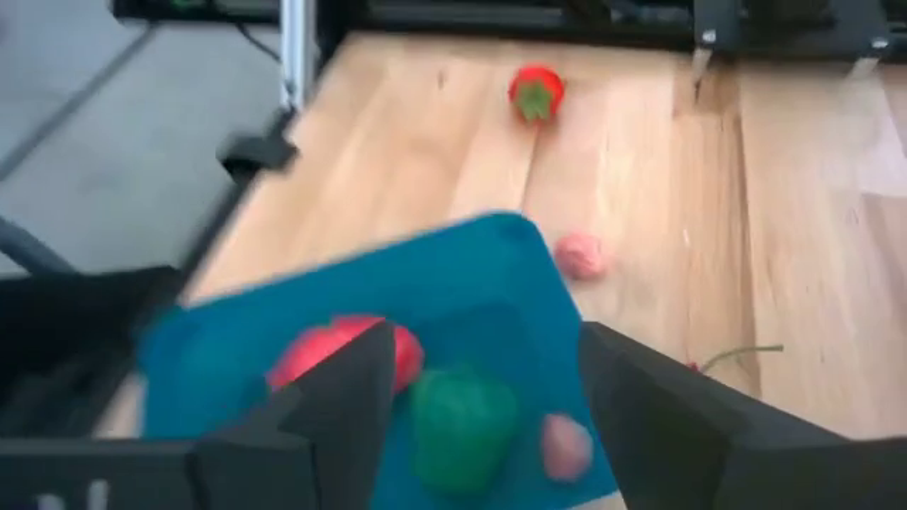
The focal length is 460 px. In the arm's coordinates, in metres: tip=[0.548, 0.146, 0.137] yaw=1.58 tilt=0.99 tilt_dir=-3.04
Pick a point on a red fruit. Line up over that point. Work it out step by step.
Red fruit: at (536, 84)
Where the gripper would land: (515, 460)
Gap right in the image ≈ 0.034 m
Gap up in the image ≈ 0.238 m
Image right, in the arm's axes = (cos(yaw), sin(yaw)) = (cos(1.58), sin(1.58)) = (-0.009, 1.000)
Image up, in the arm's axes = (-sin(yaw), cos(yaw)) = (-1.000, -0.009)
Move = gap right × image right + gap up × image up = 0.034 × (-0.009, 1.000) + 0.238 × (-1.000, -0.009) = (-0.238, 0.032) m
Goal = tip + move = (0.548, 0.146) + (-0.238, 0.032) = (0.310, 0.178) m
Distance to move = √((-0.238)² + 0.032²) = 0.240 m
Lined up already (within 0.02 m)? 0.240 ≥ 0.02, so no
